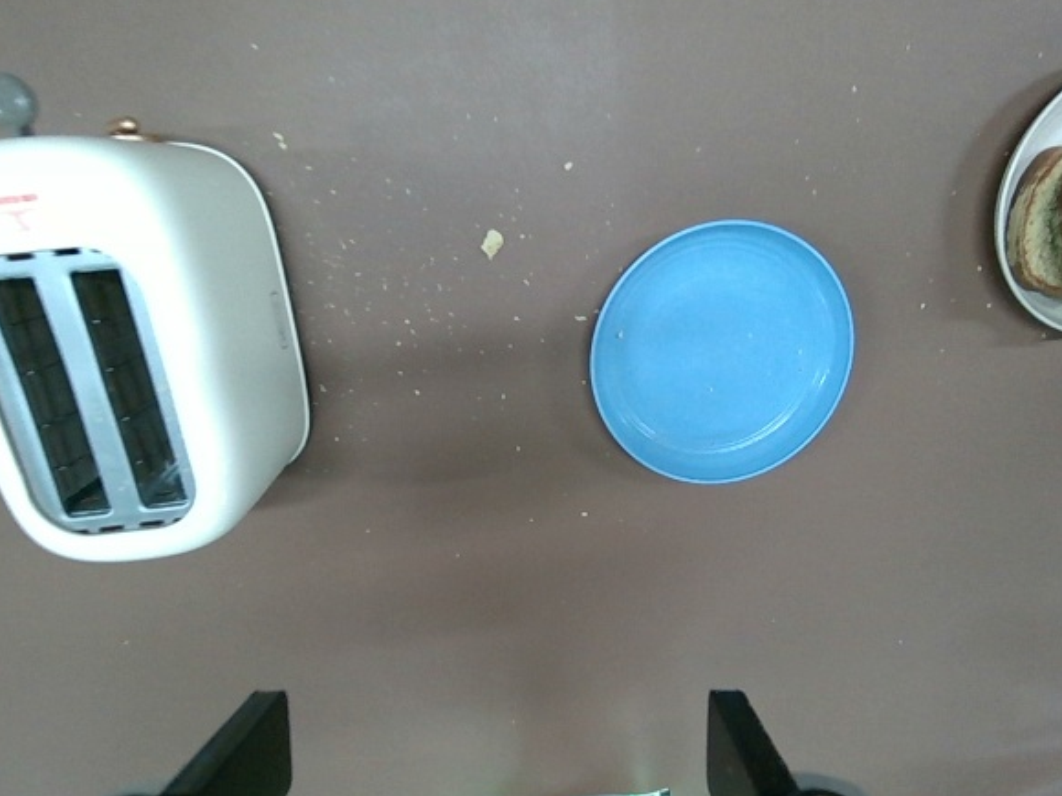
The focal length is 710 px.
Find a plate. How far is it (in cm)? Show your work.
Location: (720, 355)
Edge pixels: (625, 449), (819, 255)
Apparent span = sqrt((819 - 625)**2 + (449 - 255)**2) = 274 px
Physical span ~ 19.8 cm
Depth = focal length * physical span / apparent span = 710 * 19.8 / 274 = 51.3 cm
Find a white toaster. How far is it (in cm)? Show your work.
Location: (130, 370)
Edge pixels: (131, 139), (131, 559)
Apparent span = 559 - 139 = 420 px
Physical span ~ 22.1 cm
Depth = focal length * physical span / apparent span = 710 * 22.1 / 420 = 37.4 cm
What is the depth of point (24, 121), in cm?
33.2
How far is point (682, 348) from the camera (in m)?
0.54
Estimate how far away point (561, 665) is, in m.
0.63
